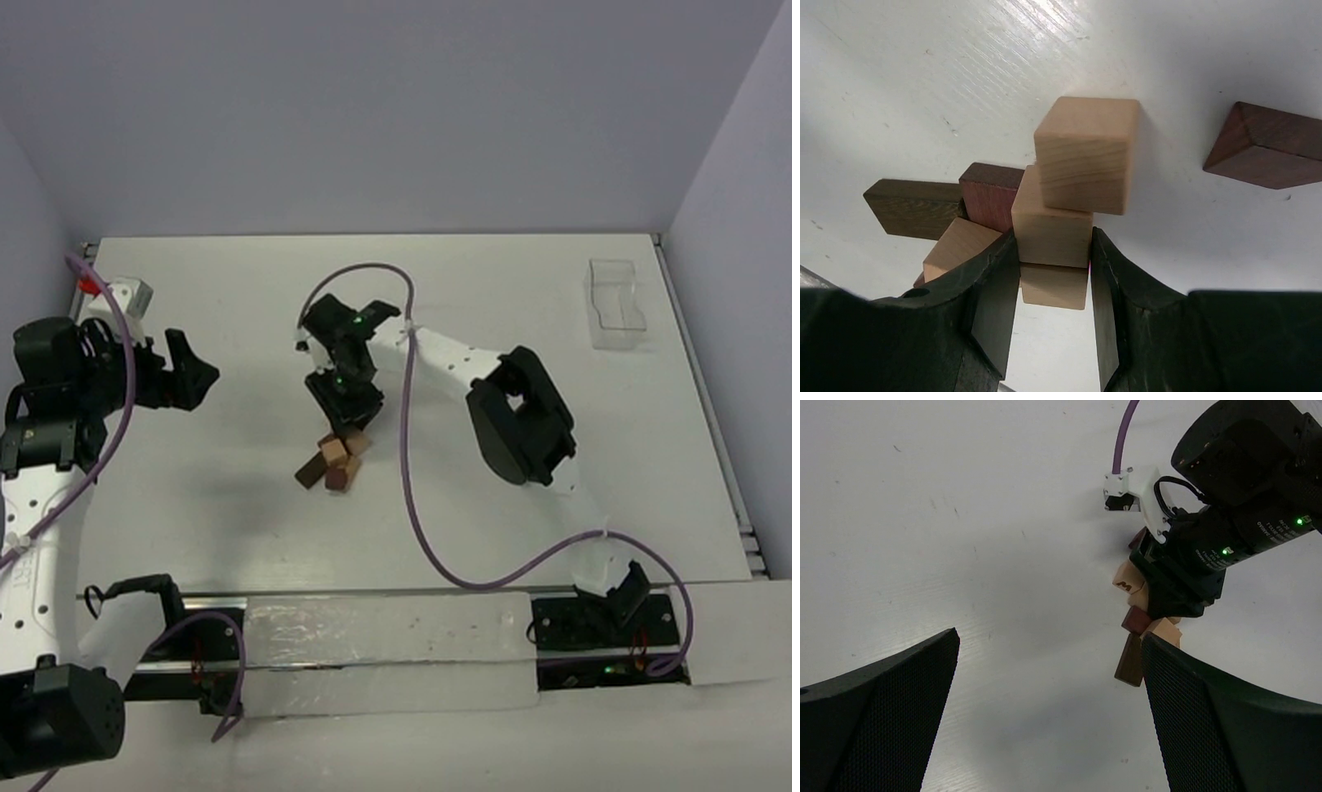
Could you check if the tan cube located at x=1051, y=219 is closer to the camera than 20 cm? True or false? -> True.
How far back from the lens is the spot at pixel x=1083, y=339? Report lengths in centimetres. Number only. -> 23.1
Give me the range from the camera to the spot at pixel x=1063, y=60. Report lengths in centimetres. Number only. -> 11.1
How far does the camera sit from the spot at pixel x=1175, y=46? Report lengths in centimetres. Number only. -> 10.0
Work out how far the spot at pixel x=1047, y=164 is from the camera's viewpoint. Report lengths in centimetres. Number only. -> 10.5
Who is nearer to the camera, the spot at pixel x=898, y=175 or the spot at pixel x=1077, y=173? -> spot at pixel x=1077, y=173
